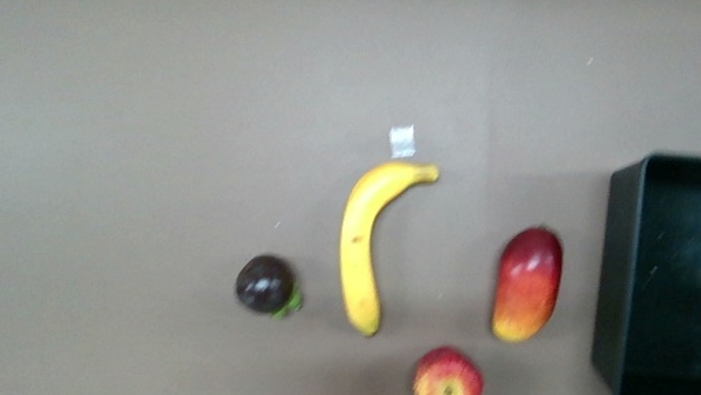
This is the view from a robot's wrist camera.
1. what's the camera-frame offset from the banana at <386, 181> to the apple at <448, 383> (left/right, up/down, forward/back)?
Right by 6.2 cm, then down by 20.3 cm, then back by 1.6 cm
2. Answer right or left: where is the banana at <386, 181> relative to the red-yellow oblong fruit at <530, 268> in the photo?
Left
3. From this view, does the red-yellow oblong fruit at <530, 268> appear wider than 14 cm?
No
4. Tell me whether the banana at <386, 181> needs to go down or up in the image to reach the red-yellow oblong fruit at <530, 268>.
Down
